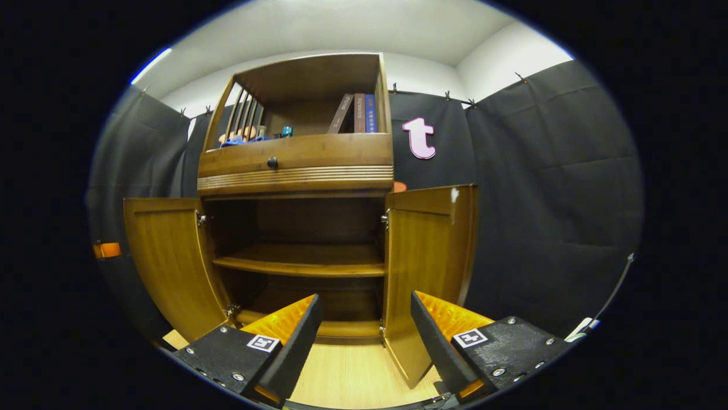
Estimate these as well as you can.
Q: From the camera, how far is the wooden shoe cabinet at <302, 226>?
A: about 84.5 cm
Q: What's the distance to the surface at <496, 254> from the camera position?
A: about 89.8 cm
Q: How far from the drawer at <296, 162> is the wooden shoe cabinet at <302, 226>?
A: about 48.3 cm
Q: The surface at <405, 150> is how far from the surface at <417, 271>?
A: about 91.3 cm
